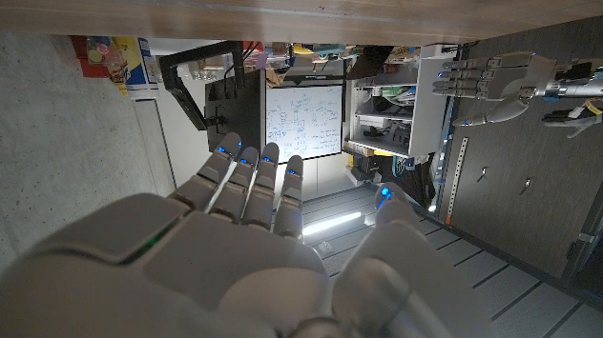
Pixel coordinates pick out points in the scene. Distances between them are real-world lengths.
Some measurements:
- distance the spot at 316,152 and the spot at 174,131
- about 159 centimeters
- Quick one: depth of the spot at 530,20?
- about 64 centimeters
- The spot at 72,36 or the spot at 183,122, which one's closer?
- the spot at 72,36
- Which is closer to where the photo was taken from, the spot at 316,152 or the spot at 135,15?
- the spot at 135,15
- the depth at the spot at 343,70?
- about 253 centimeters
